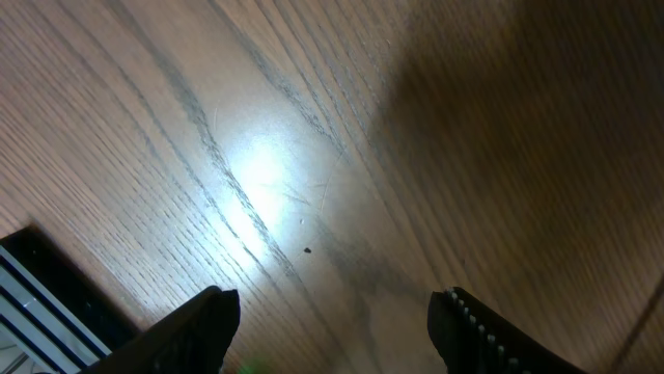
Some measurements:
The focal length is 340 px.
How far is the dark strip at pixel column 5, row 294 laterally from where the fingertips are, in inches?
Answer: left: 8.8 inches
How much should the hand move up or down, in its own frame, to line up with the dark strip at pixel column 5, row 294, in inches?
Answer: down: 3.7 inches
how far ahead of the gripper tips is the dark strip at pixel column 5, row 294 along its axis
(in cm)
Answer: 10.1 centimeters
